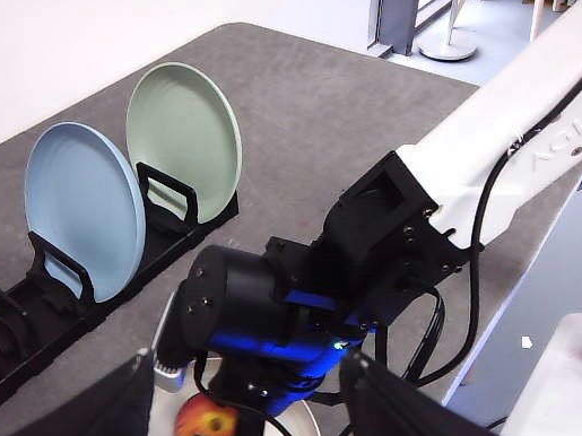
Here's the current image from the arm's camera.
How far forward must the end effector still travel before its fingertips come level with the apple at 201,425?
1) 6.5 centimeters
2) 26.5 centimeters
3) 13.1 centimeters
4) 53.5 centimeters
2
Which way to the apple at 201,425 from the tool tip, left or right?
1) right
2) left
2
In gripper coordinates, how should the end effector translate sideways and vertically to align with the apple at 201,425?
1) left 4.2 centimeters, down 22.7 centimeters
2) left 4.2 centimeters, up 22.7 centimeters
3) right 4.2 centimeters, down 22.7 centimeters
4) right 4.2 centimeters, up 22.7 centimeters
1
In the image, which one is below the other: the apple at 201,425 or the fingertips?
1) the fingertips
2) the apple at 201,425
2
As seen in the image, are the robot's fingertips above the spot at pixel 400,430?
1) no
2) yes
2
